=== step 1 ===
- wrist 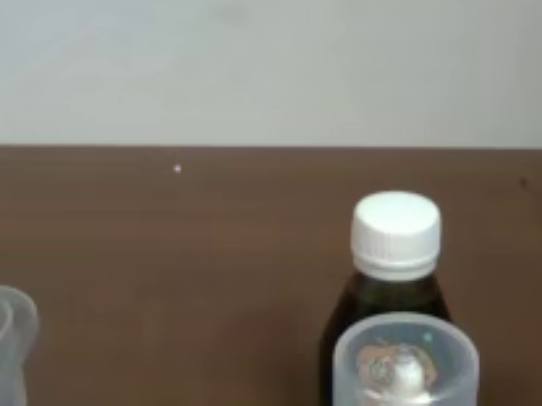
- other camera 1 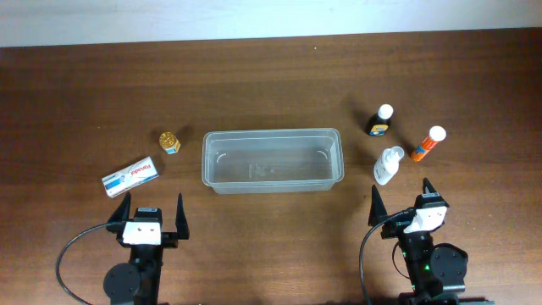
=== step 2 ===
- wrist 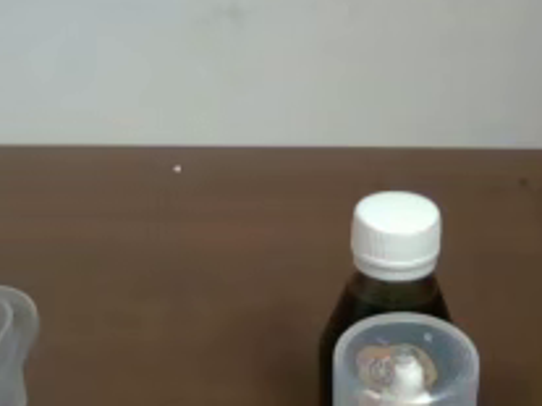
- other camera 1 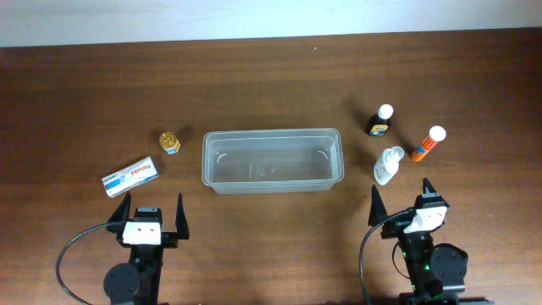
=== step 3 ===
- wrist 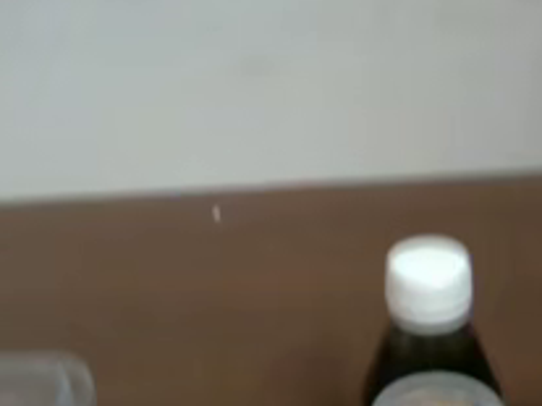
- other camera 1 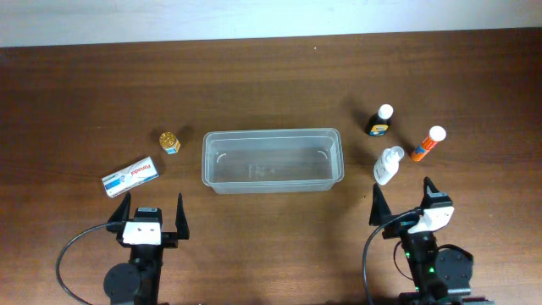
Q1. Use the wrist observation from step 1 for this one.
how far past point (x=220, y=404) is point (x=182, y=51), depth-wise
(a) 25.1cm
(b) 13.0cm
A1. (a) 25.1cm

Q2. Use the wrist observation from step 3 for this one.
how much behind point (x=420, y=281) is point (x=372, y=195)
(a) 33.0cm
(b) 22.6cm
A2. (a) 33.0cm

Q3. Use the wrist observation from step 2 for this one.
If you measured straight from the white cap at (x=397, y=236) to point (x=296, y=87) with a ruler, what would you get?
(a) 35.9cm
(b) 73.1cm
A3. (a) 35.9cm

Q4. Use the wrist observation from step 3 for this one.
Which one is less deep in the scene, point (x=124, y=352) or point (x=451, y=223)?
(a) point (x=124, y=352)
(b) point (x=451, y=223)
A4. (a) point (x=124, y=352)

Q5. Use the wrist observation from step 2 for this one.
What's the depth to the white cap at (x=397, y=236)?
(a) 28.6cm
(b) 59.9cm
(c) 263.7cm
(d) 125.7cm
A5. (a) 28.6cm

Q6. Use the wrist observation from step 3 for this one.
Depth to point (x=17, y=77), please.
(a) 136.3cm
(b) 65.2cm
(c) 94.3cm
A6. (b) 65.2cm

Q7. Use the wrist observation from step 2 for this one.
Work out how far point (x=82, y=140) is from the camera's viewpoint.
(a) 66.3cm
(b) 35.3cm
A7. (a) 66.3cm

